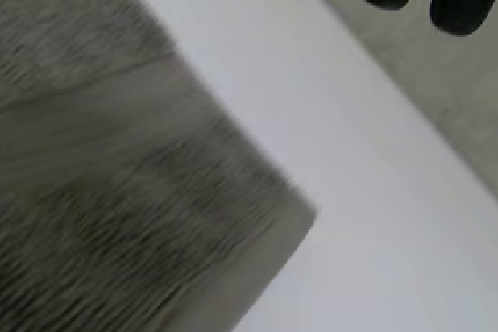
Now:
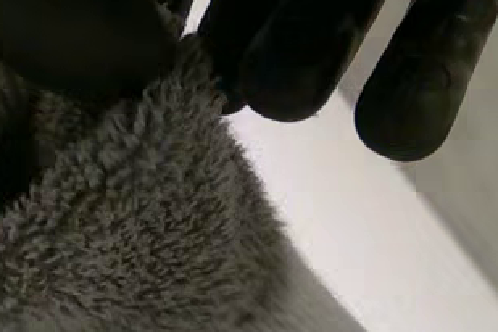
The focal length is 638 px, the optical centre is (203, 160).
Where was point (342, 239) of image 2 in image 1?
[232, 20]
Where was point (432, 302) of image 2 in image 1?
[331, 85]
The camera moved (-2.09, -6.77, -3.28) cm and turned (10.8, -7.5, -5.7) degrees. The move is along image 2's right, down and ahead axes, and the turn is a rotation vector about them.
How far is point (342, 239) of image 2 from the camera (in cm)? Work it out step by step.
In image 1: (232, 20)
Lens distortion: small
Corrected for the turn = (232, 20) rotated by (-10.8, 7.5, 5.7) degrees = (323, 149)
Shift in y = 149 - 239 = -90 px
Pixels from centre = 149 - 160 = -11 px
Depth = (focal length · move down - pixels from centre · move ahead) / shift = (638 · (-6.77) - (-11) · (-3.28)) / (-90) = (-4319.26 - 36.08) / (-90) = -4355.34 / (-90) = 48.4 cm
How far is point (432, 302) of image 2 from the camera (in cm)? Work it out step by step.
In image 1: (331, 85)
Lens distortion: small
Corrected for the turn = (331, 85) rotated by (-10.8, 7.5, 5.7) degrees = (421, 223)
Shift in y = 223 - 302 = -79 px
Pixels from centre = 223 - 160 = 63 px
Depth = (focal length · move down - pixels from centre · move ahead) / shift = (638 · (-6.77) - 63 · (-3.28)) / (-79) = (-4319.26 - (-206.64)) / (-79) = -4112.62 / (-79) = 52.1 cm
